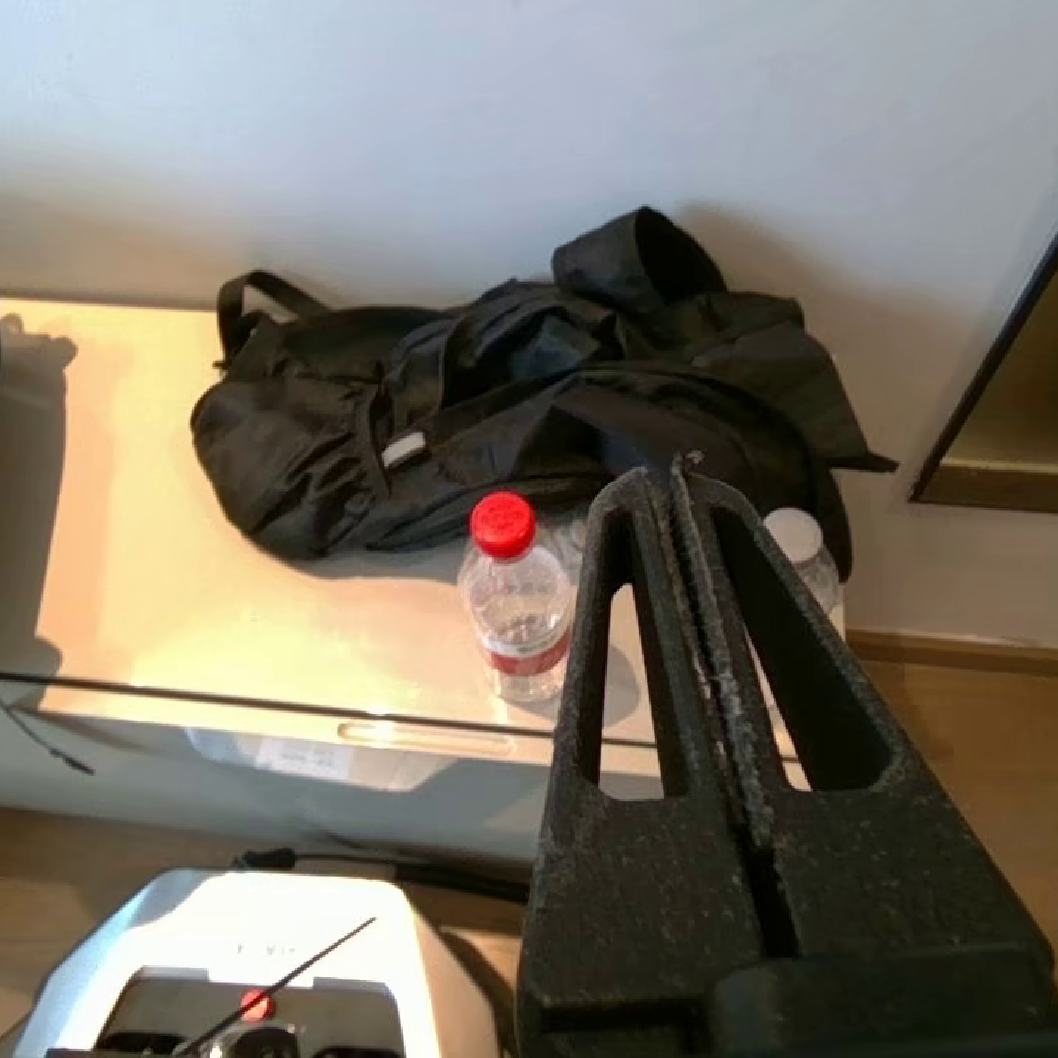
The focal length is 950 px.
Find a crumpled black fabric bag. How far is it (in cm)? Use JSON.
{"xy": [501, 388], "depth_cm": 67.9}
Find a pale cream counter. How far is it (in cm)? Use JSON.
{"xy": [119, 588], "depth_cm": 72.8}
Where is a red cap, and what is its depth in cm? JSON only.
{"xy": [504, 523], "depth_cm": 47.8}
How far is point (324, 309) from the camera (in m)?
0.82
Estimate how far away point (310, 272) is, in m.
0.81
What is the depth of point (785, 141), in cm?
63.4
